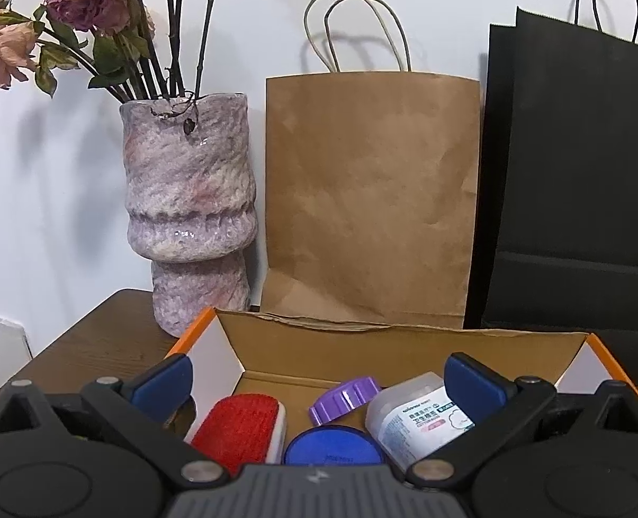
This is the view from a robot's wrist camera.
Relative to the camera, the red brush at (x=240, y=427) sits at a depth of 0.222 m.
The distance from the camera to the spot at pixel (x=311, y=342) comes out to 0.313 m.
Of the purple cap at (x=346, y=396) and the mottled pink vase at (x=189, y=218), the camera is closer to the purple cap.
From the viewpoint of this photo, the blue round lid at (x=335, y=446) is 0.243 m away.
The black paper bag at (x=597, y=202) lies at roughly 0.261 m from the camera.
